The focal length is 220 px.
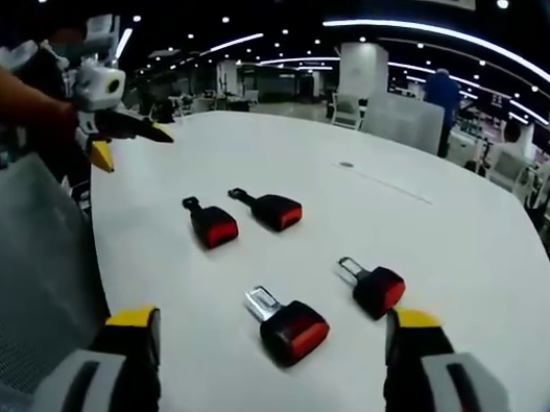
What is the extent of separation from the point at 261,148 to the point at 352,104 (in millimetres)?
2598

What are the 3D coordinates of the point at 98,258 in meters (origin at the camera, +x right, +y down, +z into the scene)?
(-0.257, 0.074, 0.239)

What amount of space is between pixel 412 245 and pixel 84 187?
44.84 inches

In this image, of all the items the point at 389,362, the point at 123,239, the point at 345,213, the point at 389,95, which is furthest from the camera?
the point at 389,95

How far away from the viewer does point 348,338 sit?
0.576 feet

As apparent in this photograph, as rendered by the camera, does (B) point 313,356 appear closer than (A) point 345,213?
Yes

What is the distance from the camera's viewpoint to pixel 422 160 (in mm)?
743

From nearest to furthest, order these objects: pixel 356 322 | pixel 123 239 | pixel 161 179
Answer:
pixel 356 322 → pixel 123 239 → pixel 161 179

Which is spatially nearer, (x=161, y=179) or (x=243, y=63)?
(x=161, y=179)

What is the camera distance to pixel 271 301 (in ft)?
0.687

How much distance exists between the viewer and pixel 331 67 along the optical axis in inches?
204.82

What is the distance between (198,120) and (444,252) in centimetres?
142.0

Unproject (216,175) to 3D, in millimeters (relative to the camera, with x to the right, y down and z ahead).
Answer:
(-133, -70, 489)

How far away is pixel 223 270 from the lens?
24.9 cm

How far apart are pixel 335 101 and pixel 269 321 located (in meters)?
3.238

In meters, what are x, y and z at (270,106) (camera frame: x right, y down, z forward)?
(-0.089, -2.709, 5.600)

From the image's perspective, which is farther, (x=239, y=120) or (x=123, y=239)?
(x=239, y=120)

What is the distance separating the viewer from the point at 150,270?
23.6cm

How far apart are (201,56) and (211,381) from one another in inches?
283.86

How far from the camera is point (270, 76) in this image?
564.8cm

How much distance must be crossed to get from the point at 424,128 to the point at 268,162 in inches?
34.68

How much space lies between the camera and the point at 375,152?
74.2cm

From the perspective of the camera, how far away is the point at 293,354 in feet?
0.480
